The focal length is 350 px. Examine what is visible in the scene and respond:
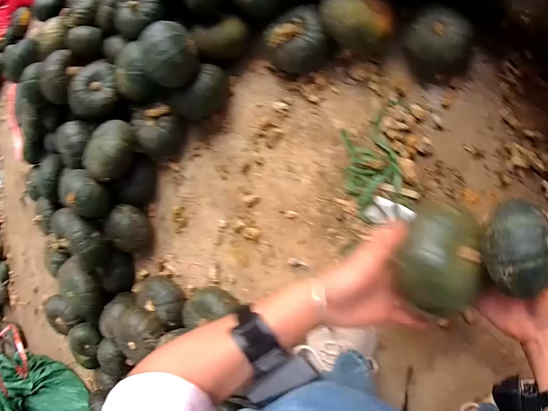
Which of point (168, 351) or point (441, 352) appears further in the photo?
point (441, 352)

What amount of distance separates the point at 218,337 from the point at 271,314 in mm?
55

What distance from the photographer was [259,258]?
1.917ft

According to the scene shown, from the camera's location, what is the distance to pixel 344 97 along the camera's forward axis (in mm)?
512

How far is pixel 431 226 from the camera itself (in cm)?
27.8

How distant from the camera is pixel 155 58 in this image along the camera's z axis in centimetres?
45.8

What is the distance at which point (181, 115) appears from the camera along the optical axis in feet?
1.842

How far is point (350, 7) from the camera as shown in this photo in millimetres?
391

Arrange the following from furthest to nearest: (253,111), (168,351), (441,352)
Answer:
(253,111)
(441,352)
(168,351)

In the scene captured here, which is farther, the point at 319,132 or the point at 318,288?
the point at 319,132

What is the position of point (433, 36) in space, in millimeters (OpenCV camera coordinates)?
(207, -231, 391)

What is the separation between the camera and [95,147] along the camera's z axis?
538 mm

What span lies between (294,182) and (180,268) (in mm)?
280

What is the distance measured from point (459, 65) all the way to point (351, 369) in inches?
18.00

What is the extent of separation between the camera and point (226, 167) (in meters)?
0.598

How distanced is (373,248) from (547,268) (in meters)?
0.153

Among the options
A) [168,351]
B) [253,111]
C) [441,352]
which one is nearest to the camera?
[168,351]

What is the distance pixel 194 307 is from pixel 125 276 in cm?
20.8

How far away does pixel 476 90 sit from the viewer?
16.83 inches

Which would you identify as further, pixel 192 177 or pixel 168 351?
pixel 192 177

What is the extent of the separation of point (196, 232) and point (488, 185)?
0.499 m

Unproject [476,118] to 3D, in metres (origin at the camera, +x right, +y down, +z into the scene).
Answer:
(0.293, -0.127, 0.429)

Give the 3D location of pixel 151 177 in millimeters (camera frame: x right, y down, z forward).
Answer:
(-240, -50, 637)
